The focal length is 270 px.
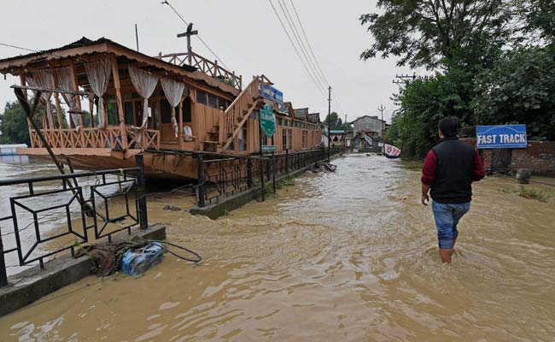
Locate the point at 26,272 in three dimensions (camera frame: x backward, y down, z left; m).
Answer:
(-2.66, 0.99, 2.46)

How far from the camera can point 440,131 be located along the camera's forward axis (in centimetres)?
317

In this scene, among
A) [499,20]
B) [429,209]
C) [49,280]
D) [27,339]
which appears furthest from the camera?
[499,20]

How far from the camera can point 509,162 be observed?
36.2ft

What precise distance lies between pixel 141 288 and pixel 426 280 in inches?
120

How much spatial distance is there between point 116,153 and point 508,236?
8.34 metres

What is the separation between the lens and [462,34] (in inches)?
618

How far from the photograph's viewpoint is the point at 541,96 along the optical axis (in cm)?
993

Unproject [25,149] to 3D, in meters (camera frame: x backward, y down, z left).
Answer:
(-7.75, -0.62, 7.21)

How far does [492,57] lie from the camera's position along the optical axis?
14.4 meters

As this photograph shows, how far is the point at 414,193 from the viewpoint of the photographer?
28.0 ft

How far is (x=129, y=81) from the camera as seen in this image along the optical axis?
363 inches

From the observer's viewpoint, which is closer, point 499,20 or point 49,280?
point 49,280

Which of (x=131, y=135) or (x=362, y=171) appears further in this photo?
(x=362, y=171)

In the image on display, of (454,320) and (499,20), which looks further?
(499,20)

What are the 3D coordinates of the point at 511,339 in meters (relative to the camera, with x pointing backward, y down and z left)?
(-2.02, 1.26, -1.74)

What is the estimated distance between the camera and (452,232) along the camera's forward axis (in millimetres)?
3225

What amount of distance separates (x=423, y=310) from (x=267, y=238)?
2431mm

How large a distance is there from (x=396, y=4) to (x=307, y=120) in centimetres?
992

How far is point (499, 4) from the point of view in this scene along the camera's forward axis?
599 inches

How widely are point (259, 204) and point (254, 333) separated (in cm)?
524

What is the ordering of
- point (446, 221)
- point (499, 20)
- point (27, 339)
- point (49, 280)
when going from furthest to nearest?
point (499, 20) > point (446, 221) > point (49, 280) > point (27, 339)

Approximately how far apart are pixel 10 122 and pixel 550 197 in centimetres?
6253
